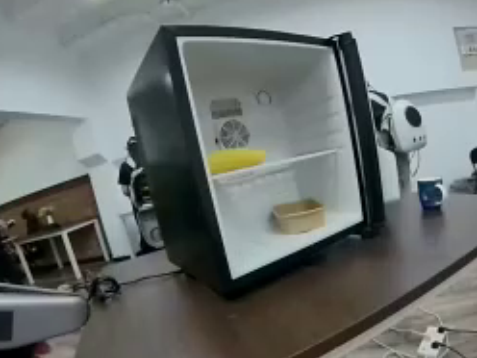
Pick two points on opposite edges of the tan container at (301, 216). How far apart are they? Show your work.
Actual span ≈ 12.0 cm
Edge pixels: (274, 222), (325, 212)
Span in pixels = √((325 − 274)² + (222 − 212)²) = 52 px
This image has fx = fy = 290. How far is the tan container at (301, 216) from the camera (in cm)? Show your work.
Distance = focal length × actual span / span in pixels = 290 × 12.0 / 52 = 66.9 cm
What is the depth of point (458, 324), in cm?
132.3
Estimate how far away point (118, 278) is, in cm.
81.2
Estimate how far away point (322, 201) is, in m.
0.783
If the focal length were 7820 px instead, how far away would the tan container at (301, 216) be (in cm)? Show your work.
Distance = focal length × actual span / span in pixels = 7820 × 12.0 / 52 = 1804.6 cm
